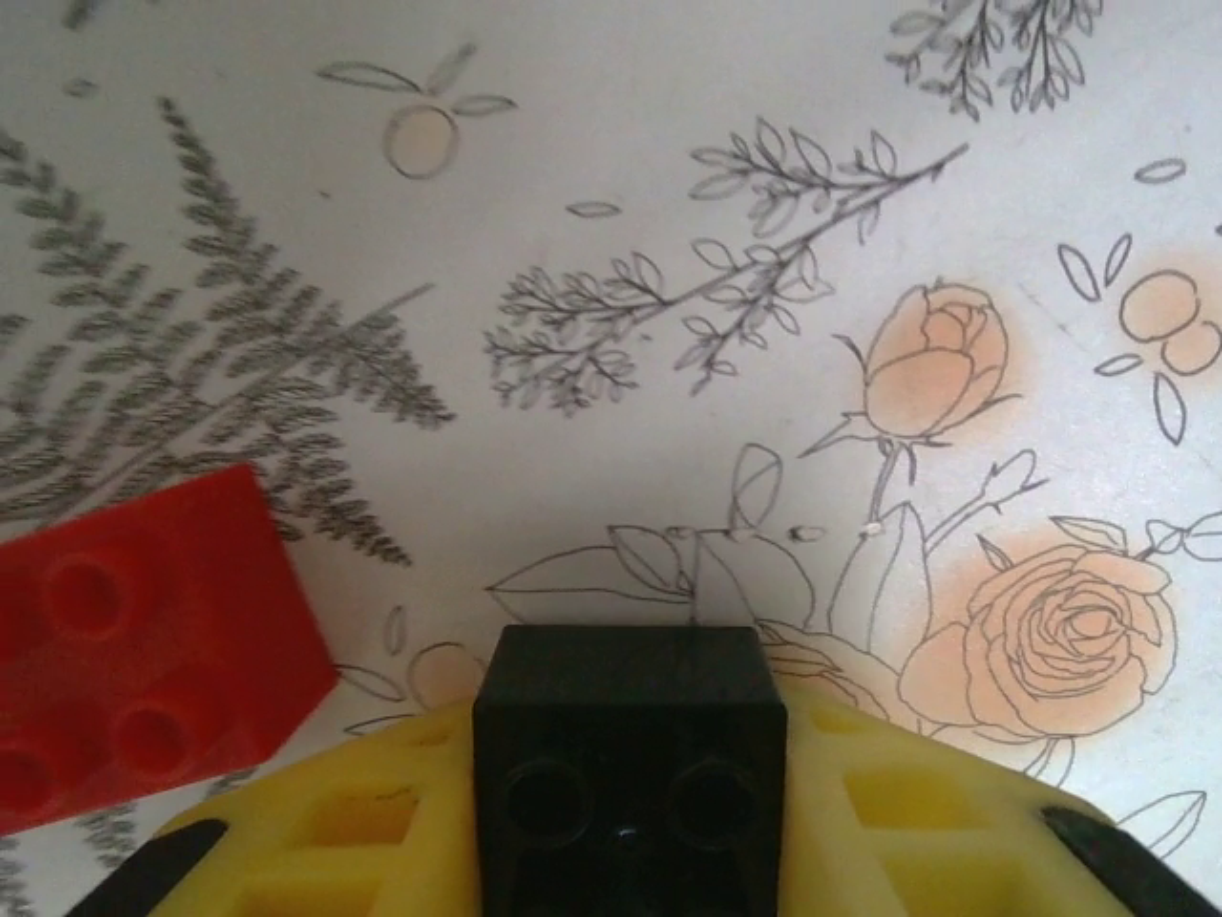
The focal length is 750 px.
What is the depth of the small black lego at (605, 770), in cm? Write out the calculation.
Actual size ≈ 3.1 cm
Edge pixels: (474, 770), (785, 770)
Size in the image = 785 − 474 = 311 px
Depth = focal length × actual size / size in the image = 750 × 3.1 / 311 = 7.5 cm
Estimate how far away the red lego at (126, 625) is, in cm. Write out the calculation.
Actual size ≈ 3.0 cm
Edge pixels: (90, 512), (178, 785)
Size in the image = √((178 − 90)² + (785 − 512)²) = 287 px
Depth = focal length × actual size / size in the image = 750 × 3.0 / 287 = 7.8 cm
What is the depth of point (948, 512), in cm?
9.0
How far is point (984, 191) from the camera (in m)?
0.084
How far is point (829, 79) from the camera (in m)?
0.082
